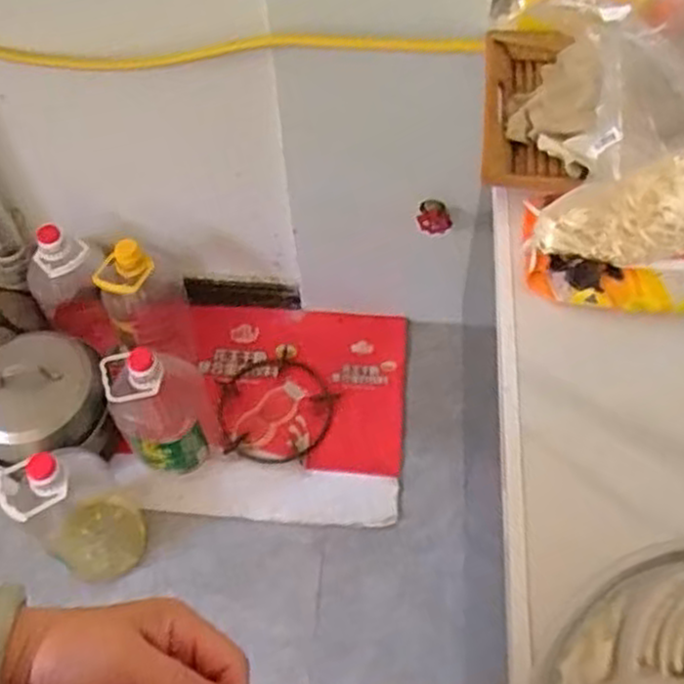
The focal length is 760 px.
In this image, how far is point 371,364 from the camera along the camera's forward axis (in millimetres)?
1501

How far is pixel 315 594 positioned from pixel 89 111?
87.7 centimetres

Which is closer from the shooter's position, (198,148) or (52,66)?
(52,66)

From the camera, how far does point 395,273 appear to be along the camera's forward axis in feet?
4.771

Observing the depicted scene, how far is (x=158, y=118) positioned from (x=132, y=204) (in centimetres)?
25.6

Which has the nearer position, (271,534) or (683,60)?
(683,60)

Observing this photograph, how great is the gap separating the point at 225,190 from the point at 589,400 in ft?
2.814

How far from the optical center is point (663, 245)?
0.728 metres

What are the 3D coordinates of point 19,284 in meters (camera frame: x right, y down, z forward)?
(-0.650, -0.115, 1.490)

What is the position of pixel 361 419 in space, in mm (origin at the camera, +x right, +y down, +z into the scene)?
(33, 140, 1455)

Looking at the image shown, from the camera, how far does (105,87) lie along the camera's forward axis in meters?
1.142

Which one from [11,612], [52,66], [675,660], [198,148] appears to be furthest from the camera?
[198,148]

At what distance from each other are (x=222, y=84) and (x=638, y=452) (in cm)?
78.3

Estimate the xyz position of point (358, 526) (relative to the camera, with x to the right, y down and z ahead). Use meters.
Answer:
(0.025, 0.310, 1.360)

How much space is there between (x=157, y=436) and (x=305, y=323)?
419mm

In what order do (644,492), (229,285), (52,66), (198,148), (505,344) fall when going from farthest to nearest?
1. (229,285)
2. (198,148)
3. (52,66)
4. (505,344)
5. (644,492)

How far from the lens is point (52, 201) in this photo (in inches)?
56.42

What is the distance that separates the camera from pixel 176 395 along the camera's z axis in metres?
1.250

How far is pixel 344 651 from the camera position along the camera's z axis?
4.146ft

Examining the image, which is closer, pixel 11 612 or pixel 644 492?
pixel 11 612

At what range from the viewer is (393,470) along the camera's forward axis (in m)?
1.397

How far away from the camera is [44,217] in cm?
146.8

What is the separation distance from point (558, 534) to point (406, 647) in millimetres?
687
